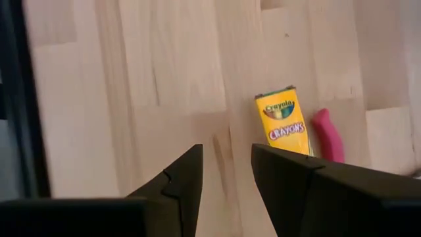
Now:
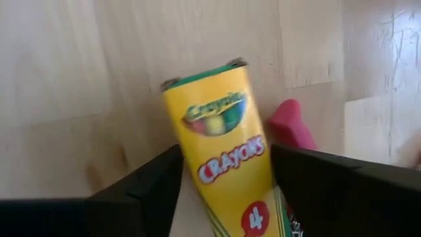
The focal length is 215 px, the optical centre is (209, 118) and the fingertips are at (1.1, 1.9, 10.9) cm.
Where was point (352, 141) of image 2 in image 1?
[375, 138]
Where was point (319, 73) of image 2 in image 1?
[343, 92]
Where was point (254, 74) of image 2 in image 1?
[300, 93]
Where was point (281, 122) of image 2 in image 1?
[317, 120]
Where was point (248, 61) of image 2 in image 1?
[296, 86]
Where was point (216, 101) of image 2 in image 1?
[279, 104]
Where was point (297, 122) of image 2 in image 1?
[326, 120]
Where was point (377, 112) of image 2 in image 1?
[397, 118]
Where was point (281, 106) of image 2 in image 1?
[318, 112]
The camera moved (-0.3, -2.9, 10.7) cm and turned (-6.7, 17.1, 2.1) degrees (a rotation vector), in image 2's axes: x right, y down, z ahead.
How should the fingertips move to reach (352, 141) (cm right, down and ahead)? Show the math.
Same point in image 1: (375, 138)
Lens distortion: small
Without the rotation = (375, 138) rotated by (6.7, -17.1, -2.1) degrees = (290, 107)
Disparity in x = 290 - 352 = -62 px
Pixels from centre = 290 - 209 = 81 px
Depth = (focal length × move right - pixels from centre × move ahead) / disparity = (215 × (-0.3) - 81 × 10.7) / (-62) = (-64.5 - 866.7) / (-62) = -931.2 / (-62) = 15.0 cm
Right of the camera ≈ 10.1 cm
Down from the camera ≈ 1.7 cm
From the fingertips = (right, down, depth) - fingertips = (10.1, 1.7, 15.0) - (1.1, 1.9, 10.9) = (9.0, -0.2, 4.1) cm
If I closed now, would that point be between the fingertips? no
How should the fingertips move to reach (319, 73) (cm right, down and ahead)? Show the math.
Same point in image 1: (343, 92)
Lens distortion: small
Without the rotation = (343, 92) rotated by (6.7, -17.1, -2.1) degrees = (266, 67)
Disparity in x = 266 - 319 = -53 px
Pixels from centre = 266 - 209 = 57 px
Depth = (focal length × move right - pixels from centre × move ahead) / disparity = (215 × (-0.3) - 57 × 10.7) / (-53) = (-64.5 - 609.9) / (-53) = -674.4 / (-53) = 12.7 cm
Right of the camera = (x - centre x) × depth / focal length = (319 - 209) × 12.7 / 215 = 6.5 cm
Down from the camera = (y - centre y) × depth / focal length = (73 - 118) × 12.7 / 215 = -2.7 cm
From the fingertips = (right, down, depth) - fingertips = (6.5, -2.7, 12.7) - (1.1, 1.9, 10.9) = (5.4, -4.6, 1.8) cm
If I closed now, would that point be between the fingertips? no
